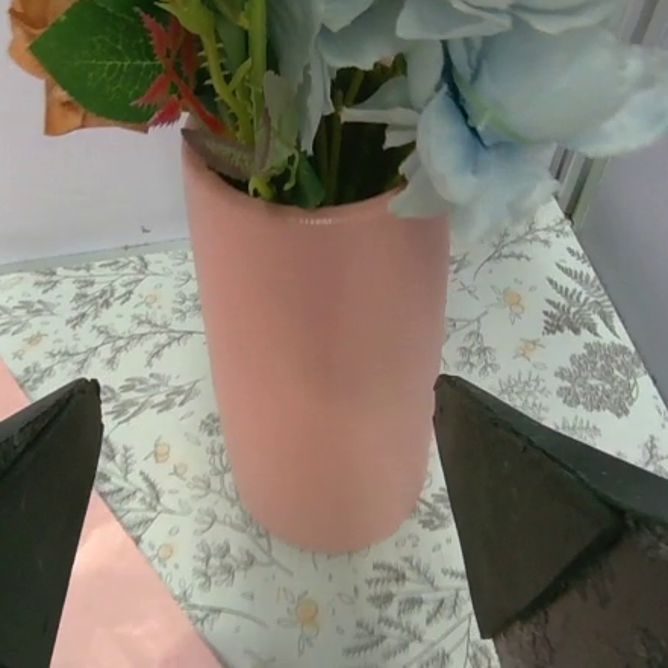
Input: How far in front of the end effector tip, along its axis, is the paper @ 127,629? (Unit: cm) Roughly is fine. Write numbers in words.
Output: Two centimetres
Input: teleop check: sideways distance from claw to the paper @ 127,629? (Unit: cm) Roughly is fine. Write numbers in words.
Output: Left by eight centimetres
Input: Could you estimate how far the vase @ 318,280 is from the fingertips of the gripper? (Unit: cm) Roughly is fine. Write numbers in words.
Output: Six centimetres
